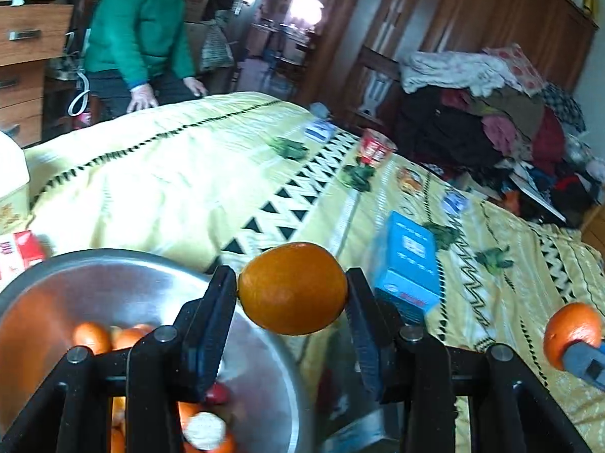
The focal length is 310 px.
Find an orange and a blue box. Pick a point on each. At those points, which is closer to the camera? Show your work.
Orange: pixel (292, 289), depth ~ 9.6 cm
Blue box: pixel (404, 266), depth ~ 35.6 cm
Depths: 9.6 < 35.6
Closer to the camera: orange
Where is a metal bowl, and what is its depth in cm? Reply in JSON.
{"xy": [112, 287], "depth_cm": 27.1}
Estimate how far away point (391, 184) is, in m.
1.041
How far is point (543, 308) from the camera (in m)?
0.699
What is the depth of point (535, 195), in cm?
126.7
